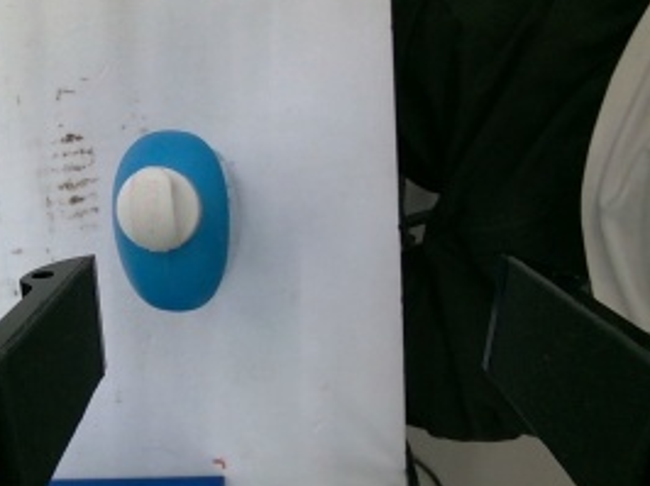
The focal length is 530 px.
The bottle near (174, 235), length end to end? No need to be exact. Answer in a sentence. The actual length of the bottle near (174, 235) is close to 3 inches.
